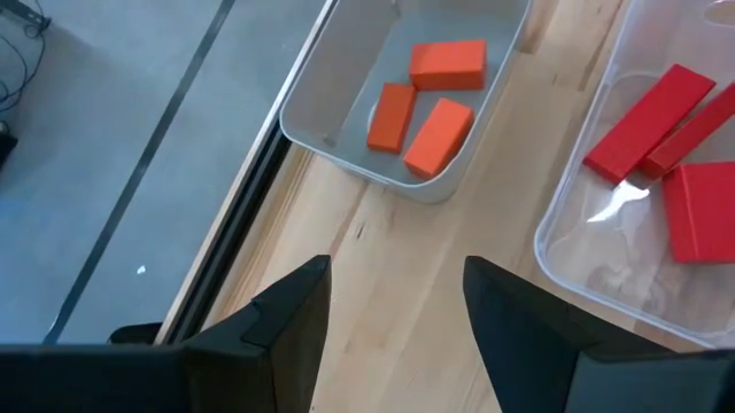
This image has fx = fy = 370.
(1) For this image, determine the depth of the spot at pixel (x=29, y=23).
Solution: The spot at pixel (x=29, y=23) sits about 211.7cm away.
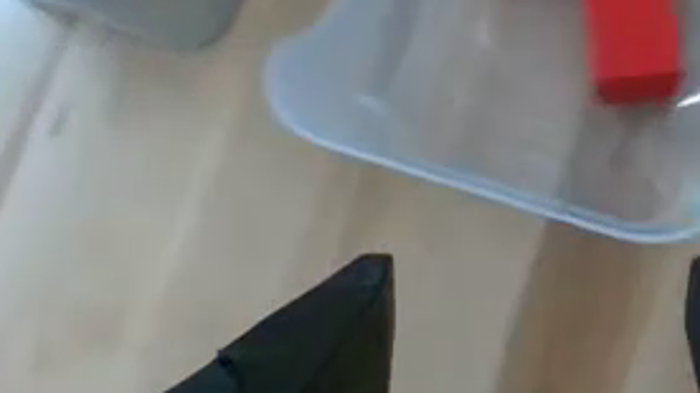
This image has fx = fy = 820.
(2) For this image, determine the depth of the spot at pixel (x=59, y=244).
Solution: The spot at pixel (x=59, y=244) sits about 36.2cm away.
